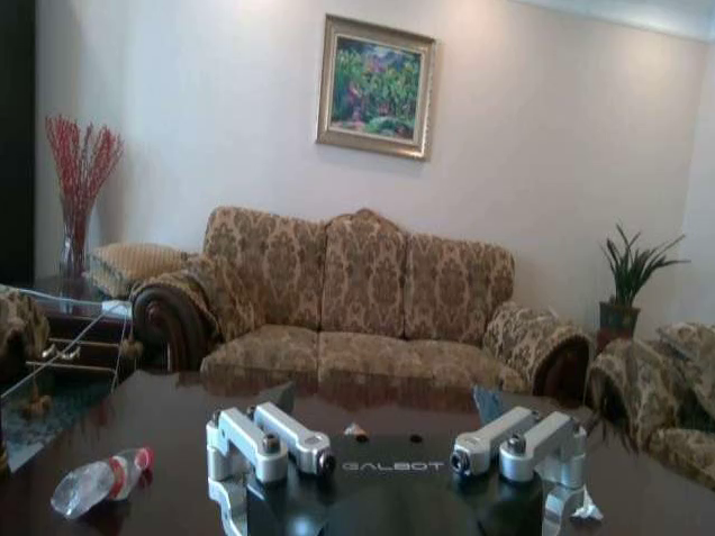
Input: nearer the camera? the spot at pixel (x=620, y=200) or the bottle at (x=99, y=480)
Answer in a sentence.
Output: In the comparison between the spot at pixel (x=620, y=200) and the bottle at (x=99, y=480), the closer to the camera is the bottle at (x=99, y=480).
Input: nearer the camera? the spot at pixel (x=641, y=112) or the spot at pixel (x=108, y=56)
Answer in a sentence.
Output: In the comparison between the spot at pixel (x=641, y=112) and the spot at pixel (x=108, y=56), the closer to the camera is the spot at pixel (x=108, y=56).
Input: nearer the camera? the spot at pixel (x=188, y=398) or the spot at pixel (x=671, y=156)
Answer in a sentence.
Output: In the comparison between the spot at pixel (x=188, y=398) and the spot at pixel (x=671, y=156), the closer to the camera is the spot at pixel (x=188, y=398).
